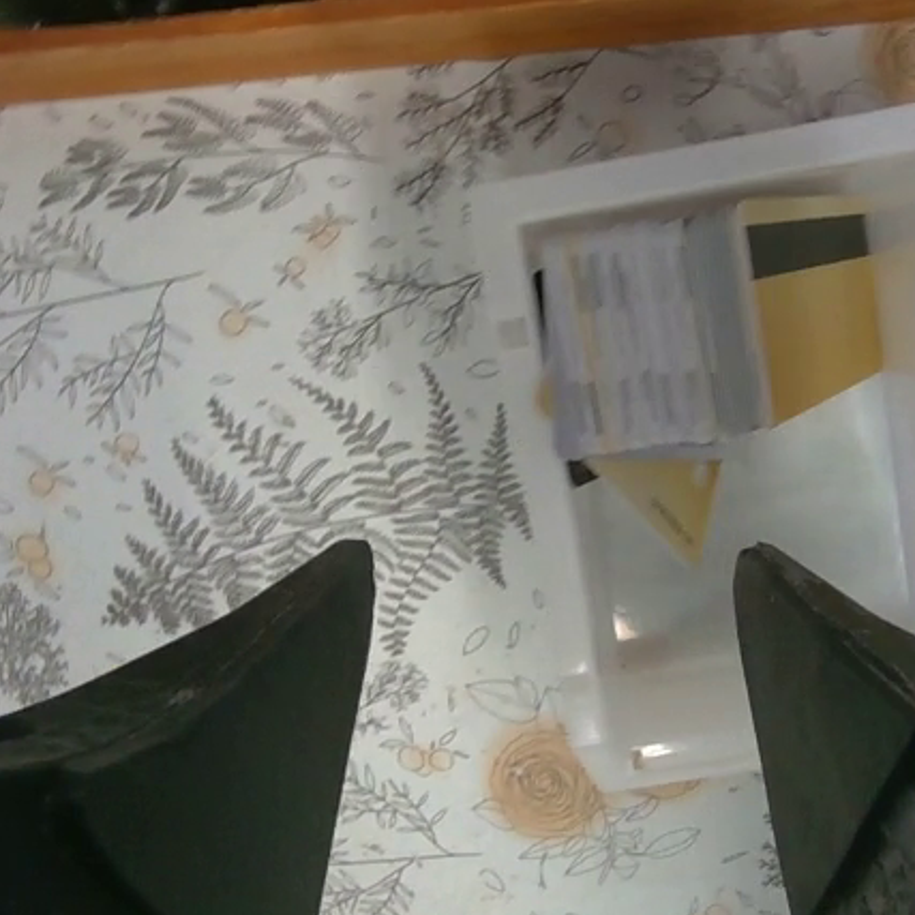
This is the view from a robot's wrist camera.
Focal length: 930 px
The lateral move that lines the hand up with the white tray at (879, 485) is 105 millimetres to the right.
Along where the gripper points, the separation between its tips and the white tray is 102 millimetres.
